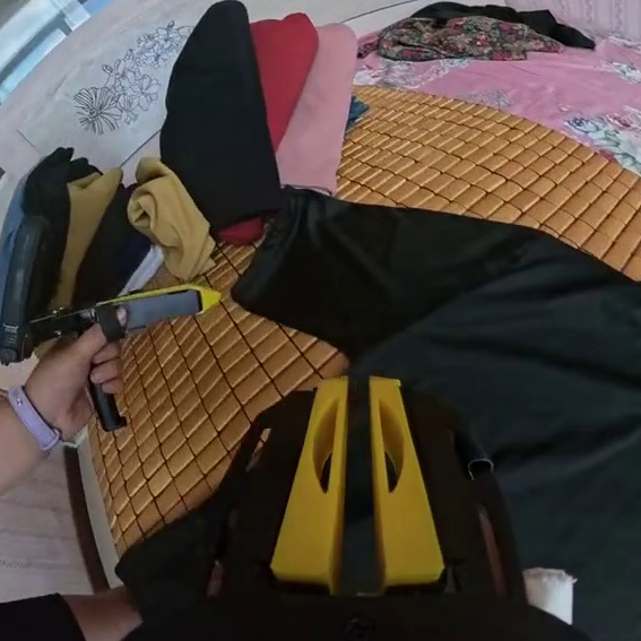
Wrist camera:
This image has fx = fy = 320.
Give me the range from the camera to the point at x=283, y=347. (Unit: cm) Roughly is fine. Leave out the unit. 30
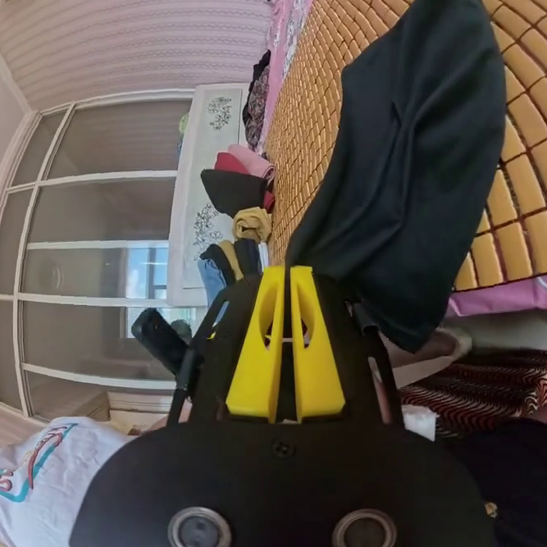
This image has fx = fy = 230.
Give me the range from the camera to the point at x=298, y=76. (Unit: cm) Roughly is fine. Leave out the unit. 55
